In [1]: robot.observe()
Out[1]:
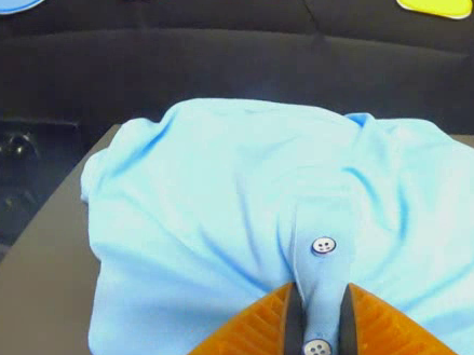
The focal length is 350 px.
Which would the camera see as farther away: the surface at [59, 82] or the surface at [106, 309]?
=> The surface at [59, 82]
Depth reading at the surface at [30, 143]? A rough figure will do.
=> About 390 millimeters
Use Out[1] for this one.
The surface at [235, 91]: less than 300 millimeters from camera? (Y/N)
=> N
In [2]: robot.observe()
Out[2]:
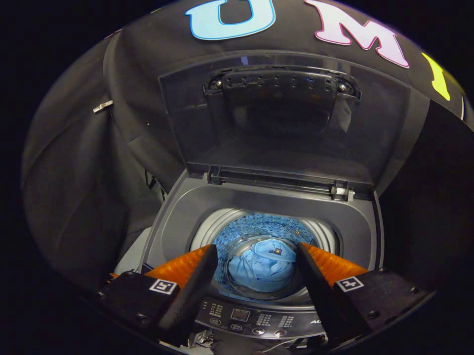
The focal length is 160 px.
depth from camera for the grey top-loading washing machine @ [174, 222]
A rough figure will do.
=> About 258 millimeters
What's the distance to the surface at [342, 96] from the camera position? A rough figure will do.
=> About 145 millimeters
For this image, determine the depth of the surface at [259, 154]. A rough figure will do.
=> About 253 millimeters
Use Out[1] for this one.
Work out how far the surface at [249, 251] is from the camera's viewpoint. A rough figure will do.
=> About 168 millimeters
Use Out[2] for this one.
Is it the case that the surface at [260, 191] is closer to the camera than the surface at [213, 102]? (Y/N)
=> N
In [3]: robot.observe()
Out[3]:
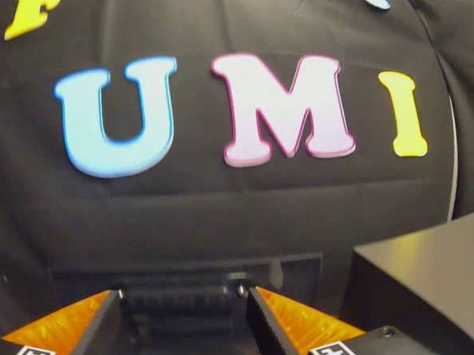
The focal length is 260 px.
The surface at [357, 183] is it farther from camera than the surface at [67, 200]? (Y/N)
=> Y
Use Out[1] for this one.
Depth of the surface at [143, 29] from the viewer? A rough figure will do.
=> About 599 millimeters
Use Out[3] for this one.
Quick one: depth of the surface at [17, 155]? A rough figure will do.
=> About 530 millimeters
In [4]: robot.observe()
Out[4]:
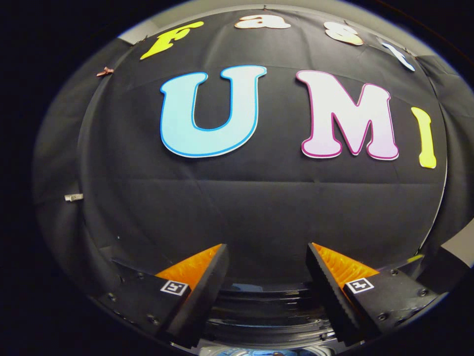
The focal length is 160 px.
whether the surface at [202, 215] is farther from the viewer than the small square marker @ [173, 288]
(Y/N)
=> Y
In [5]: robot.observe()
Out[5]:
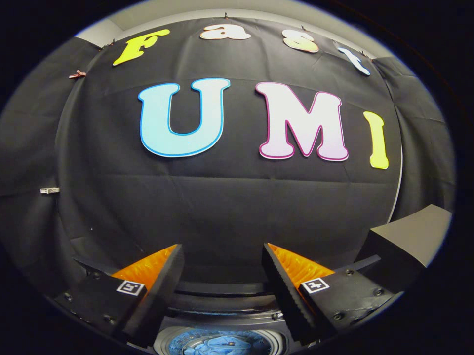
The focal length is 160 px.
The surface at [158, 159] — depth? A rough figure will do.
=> About 478 millimeters
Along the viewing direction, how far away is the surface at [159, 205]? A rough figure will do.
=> About 495 millimeters
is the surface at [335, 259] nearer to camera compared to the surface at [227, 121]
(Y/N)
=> N
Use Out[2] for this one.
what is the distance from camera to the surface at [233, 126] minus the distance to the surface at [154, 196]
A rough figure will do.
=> About -786 millimeters
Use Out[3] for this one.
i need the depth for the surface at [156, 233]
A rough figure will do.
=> About 612 millimeters
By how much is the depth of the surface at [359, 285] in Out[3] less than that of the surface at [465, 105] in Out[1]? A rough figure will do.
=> 352 millimeters
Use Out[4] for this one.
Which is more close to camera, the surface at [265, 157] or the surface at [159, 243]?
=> The surface at [265, 157]
